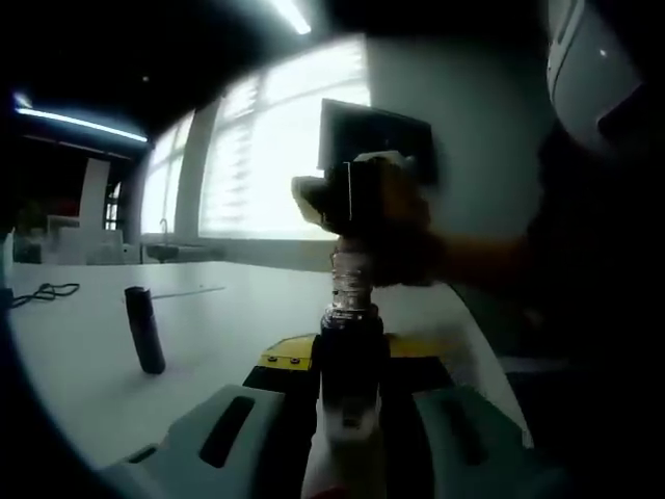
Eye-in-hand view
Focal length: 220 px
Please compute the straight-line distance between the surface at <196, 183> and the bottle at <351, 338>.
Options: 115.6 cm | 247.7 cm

247.7 cm

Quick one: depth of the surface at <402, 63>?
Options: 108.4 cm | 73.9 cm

108.4 cm

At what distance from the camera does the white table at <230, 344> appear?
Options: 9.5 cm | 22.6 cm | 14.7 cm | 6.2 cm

22.6 cm

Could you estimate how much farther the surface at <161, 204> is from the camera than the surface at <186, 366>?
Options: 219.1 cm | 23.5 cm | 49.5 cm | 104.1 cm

219.1 cm

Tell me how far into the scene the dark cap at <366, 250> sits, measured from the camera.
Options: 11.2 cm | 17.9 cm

11.2 cm

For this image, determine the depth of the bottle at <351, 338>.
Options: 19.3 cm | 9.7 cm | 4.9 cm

9.7 cm

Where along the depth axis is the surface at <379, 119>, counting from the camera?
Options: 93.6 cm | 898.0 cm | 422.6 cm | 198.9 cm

93.6 cm

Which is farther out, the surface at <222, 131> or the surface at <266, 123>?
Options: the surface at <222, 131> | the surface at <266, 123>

the surface at <222, 131>

